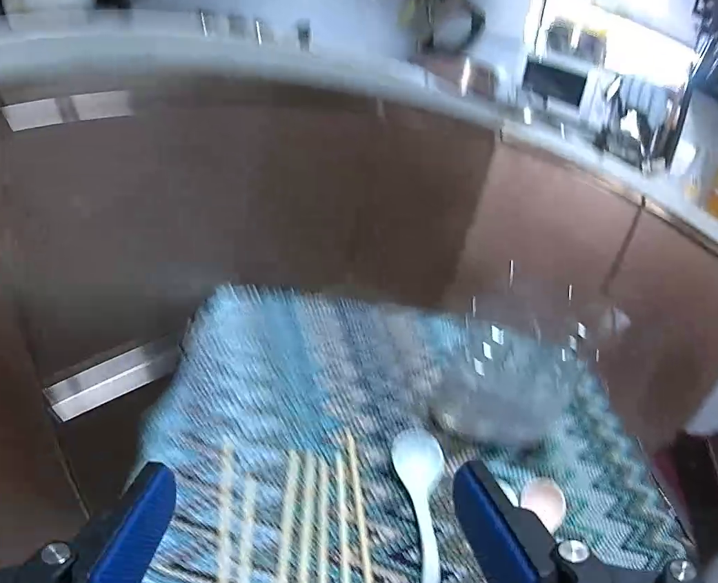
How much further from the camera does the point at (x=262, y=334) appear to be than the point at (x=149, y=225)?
about 0.082 m
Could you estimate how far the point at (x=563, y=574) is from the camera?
about 0.069 m
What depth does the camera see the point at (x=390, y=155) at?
about 0.743 m
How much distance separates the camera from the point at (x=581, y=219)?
about 1.046 m
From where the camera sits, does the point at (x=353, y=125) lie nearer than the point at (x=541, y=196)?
yep
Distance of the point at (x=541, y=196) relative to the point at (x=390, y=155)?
about 0.580 m
